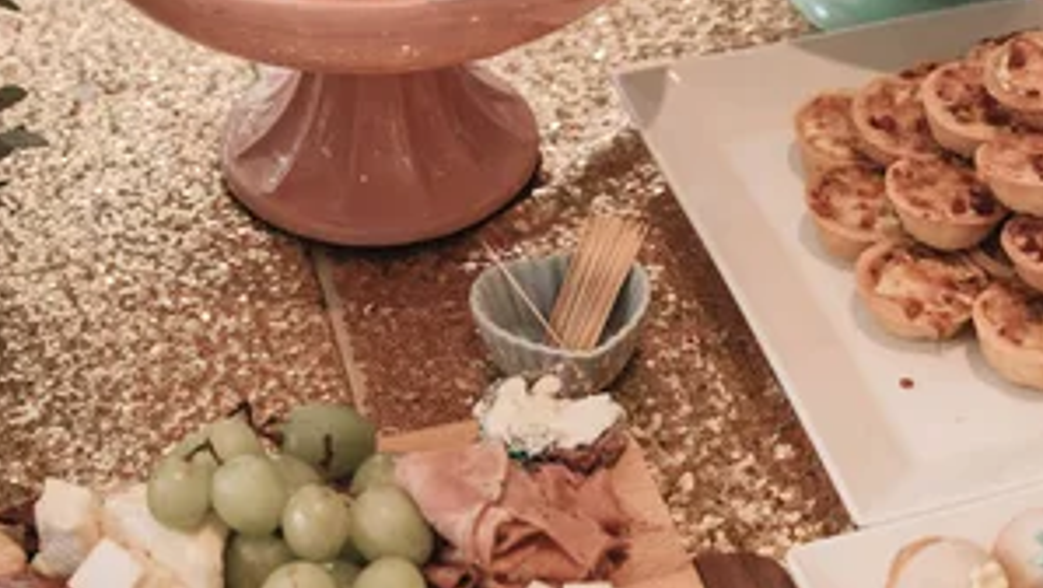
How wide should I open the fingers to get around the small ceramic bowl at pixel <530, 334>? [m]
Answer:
0.07
